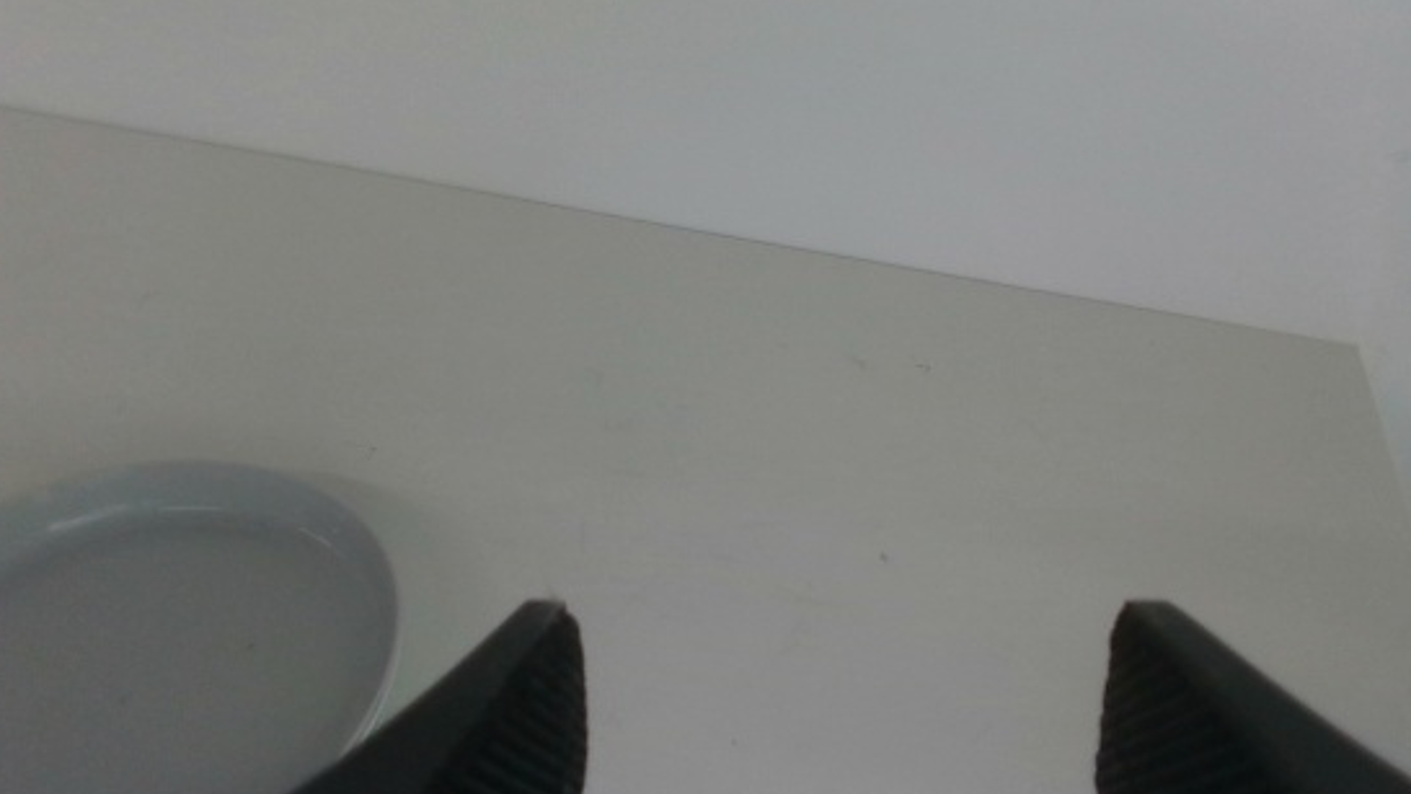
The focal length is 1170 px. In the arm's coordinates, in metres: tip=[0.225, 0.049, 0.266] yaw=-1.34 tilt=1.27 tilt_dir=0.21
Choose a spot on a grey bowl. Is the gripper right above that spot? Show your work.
Grey bowl: pixel (174, 627)
Going straight down, the gripper lands: below the image
Gap right in the image ≈ -0.219 m
Gap up in the image ≈ 0.210 m
Image right, in the arm's axes = (cos(yaw), sin(yaw)) = (cos(-1.34), sin(-1.34)) = (0.229, -0.973)
Image up, in the arm's axes = (-sin(yaw), cos(yaw)) = (0.973, 0.229)
Move = gap right × image right + gap up × image up = -0.219 × (0.229, -0.973) + 0.210 × (0.973, 0.229) = (0.154, 0.261) m
Goal = tip + move = (0.225, 0.049) + (0.154, 0.261) = (0.379, 0.310) m
Length of the move = √(0.154² + 0.261²) = 0.303 m
Lined up (within 0.02 m)? 0.303 ≥ 0.02, so no
